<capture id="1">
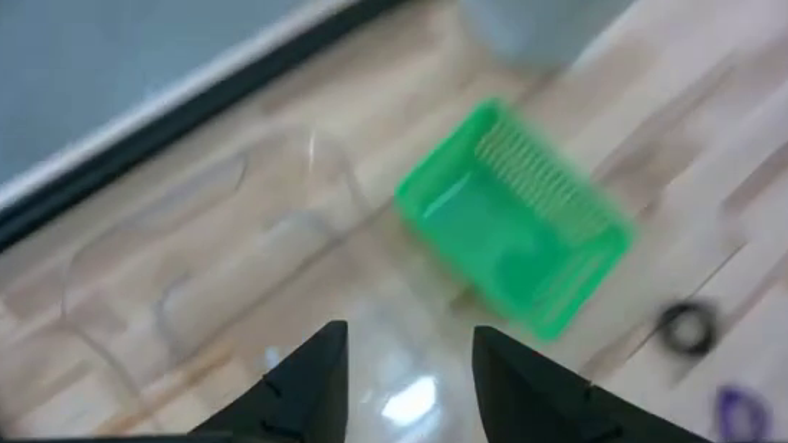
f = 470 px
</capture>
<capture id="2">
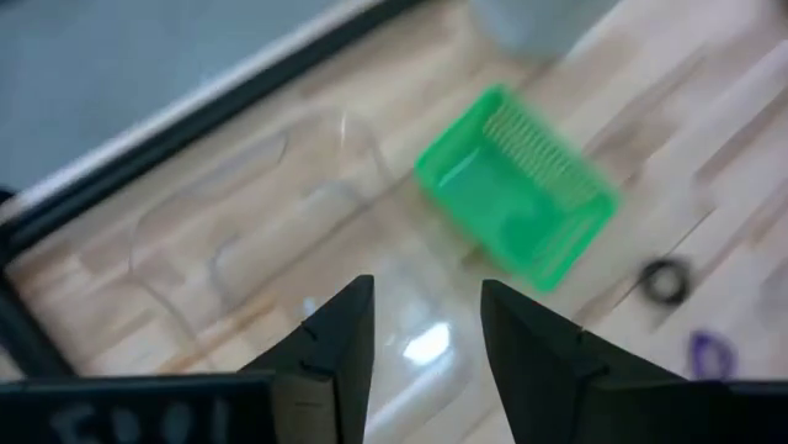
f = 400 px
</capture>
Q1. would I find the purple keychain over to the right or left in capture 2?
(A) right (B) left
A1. A

